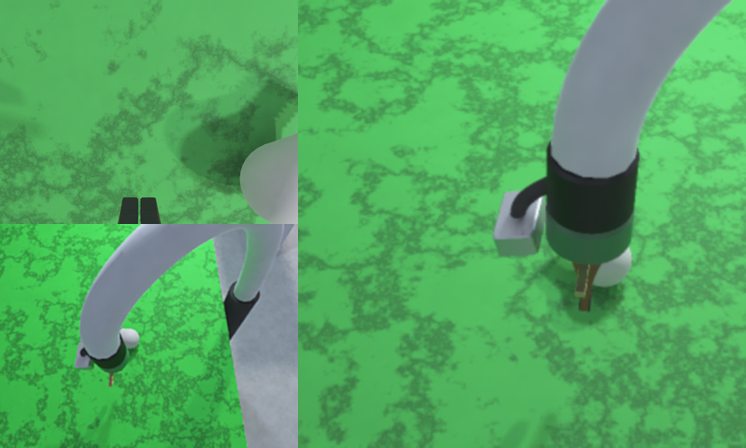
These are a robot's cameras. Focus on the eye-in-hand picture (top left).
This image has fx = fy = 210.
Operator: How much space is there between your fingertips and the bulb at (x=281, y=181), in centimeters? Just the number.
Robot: 8.2
